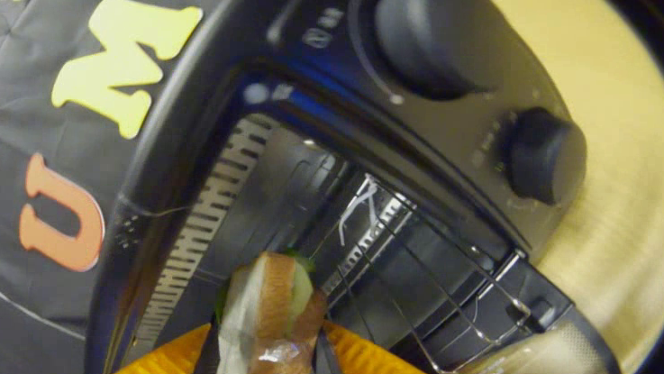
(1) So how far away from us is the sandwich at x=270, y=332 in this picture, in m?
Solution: 0.100 metres
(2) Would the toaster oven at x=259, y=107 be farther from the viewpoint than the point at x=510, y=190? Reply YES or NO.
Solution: NO
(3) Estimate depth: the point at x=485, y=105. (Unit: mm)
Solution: 80 millimetres
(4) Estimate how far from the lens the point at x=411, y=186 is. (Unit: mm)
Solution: 89 millimetres
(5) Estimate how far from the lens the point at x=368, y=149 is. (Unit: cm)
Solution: 7.9 centimetres
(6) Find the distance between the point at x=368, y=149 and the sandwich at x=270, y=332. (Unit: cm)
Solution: 8.8 centimetres
